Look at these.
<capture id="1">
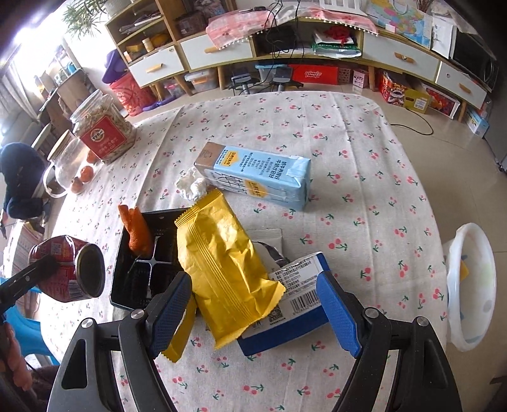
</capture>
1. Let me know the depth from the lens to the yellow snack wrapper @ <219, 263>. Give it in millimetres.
Maybe 141 mm.
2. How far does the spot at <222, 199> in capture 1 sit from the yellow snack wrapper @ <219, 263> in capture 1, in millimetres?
Just about 58 mm.
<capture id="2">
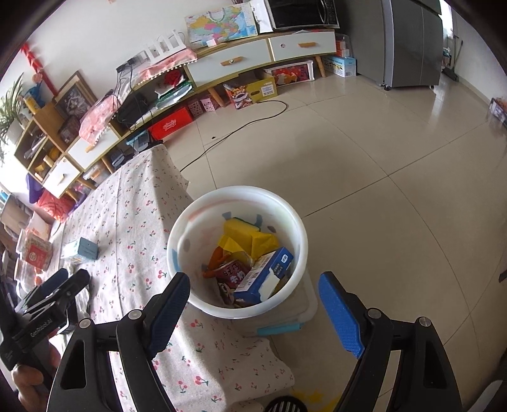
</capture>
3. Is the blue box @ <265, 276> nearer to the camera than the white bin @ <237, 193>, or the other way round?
The blue box is nearer the lens.
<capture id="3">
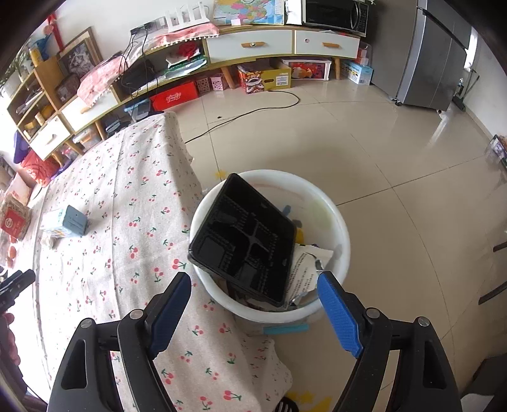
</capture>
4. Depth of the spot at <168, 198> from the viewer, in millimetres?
Roughly 240 mm from the viewpoint.
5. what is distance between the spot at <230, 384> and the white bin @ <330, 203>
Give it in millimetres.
Estimated: 238 mm.
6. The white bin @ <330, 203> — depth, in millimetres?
Estimated at 239 mm.
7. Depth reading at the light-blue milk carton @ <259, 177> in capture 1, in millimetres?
Close to 169 mm.
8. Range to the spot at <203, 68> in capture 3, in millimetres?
That's 756 mm.
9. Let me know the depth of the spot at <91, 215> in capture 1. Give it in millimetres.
The camera is 265 mm from the spot at <91, 215> in capture 1.
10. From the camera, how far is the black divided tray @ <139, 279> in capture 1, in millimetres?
Roughly 200 mm from the viewpoint.
